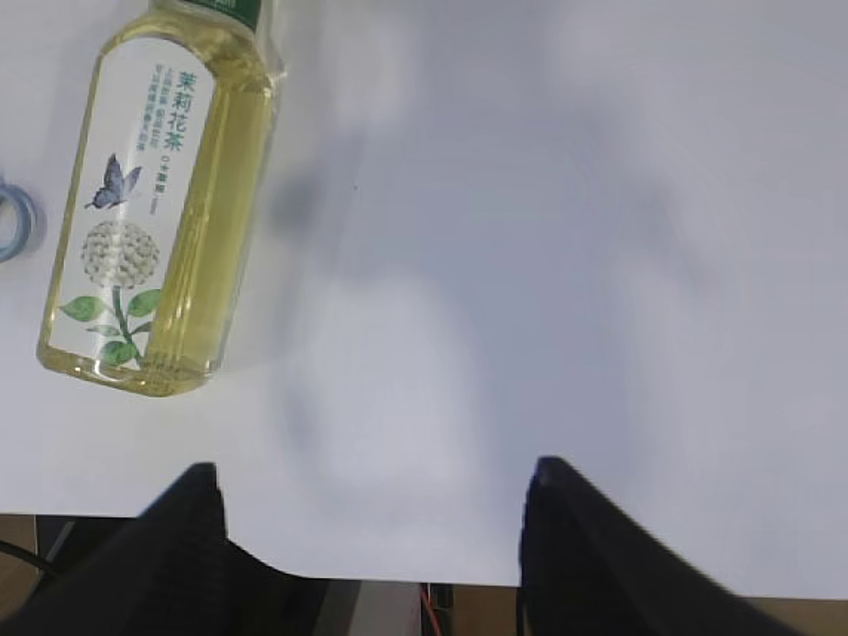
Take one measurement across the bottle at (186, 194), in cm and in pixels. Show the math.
Physical span: about 7.2 cm
Opposite edges: (74, 171), (254, 208)
Span in the image = sqrt((254 - 74)^2 + (208 - 171)^2) = 184 px
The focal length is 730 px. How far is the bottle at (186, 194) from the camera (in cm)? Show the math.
Depth = focal length * physical span / span in the image = 730 * 7.2 / 184 = 28.6 cm
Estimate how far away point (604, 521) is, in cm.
9.4
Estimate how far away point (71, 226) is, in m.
0.27
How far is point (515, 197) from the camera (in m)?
0.31
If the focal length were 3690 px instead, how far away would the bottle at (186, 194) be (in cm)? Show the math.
Depth = focal length * physical span / span in the image = 3690 * 7.2 / 184 = 144.4 cm
